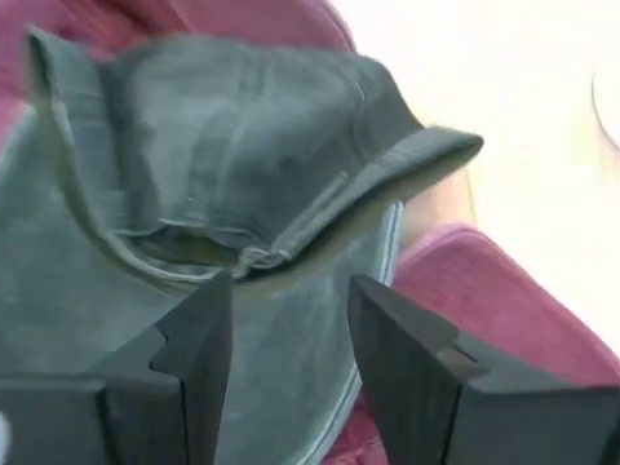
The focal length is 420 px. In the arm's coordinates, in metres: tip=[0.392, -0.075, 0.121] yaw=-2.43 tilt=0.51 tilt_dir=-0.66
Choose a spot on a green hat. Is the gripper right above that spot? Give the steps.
Green hat: pixel (226, 194)
Spot straight below the gripper: (293, 297)
Gap right in the image ≈ -0.028 m
Gap up in the image ≈ 0.043 m
Image right, in the arm's axes = (cos(yaw), sin(yaw)) = (cos(-2.43), sin(-2.43)) = (-0.757, -0.653)
Image up, in the arm's axes = (-sin(yaw), cos(yaw)) = (0.653, -0.757)
Move = gap right × image right + gap up × image up = -0.028 × (-0.757, -0.653) + 0.043 × (0.653, -0.757) = (0.049, -0.014) m
New position = tip + move = (0.392, -0.075) + (0.049, -0.014) = (0.441, -0.089) m
Distance to move = √(0.049² + (-0.014)²) = 0.051 m
Lined up (within 0.02 m)? 0.051 ≥ 0.02, so no
